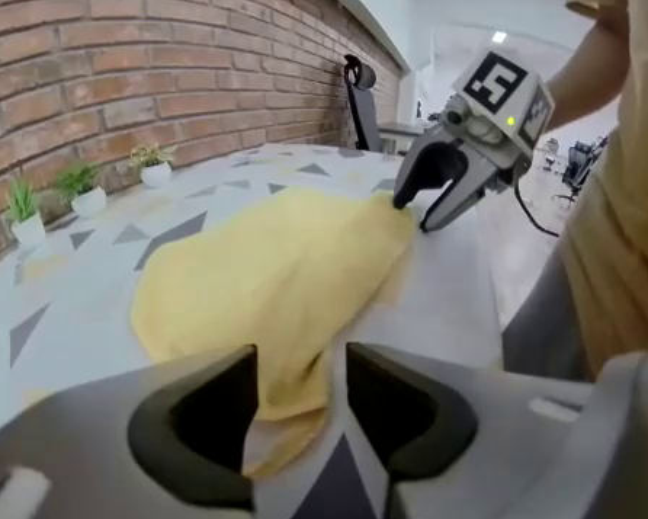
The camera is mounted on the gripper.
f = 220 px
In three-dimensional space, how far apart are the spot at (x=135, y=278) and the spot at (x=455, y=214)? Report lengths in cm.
Around 31.8cm, point to point.

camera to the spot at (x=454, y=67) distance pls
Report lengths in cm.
290.1cm, roughly.

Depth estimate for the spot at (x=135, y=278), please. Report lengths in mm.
Close to 158mm.

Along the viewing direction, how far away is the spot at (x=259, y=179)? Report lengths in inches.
It's about 14.7in away.

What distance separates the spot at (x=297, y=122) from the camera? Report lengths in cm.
77.2cm from the camera.

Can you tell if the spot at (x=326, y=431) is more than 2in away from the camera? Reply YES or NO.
YES

